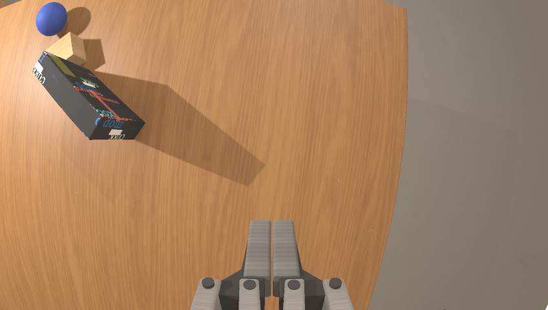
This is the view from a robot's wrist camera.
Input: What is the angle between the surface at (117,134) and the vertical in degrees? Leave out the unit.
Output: 0
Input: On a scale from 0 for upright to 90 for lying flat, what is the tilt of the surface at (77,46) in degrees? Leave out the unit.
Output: 0
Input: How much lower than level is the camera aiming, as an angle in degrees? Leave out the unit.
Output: 85
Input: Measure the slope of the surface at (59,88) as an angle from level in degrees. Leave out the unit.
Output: 0
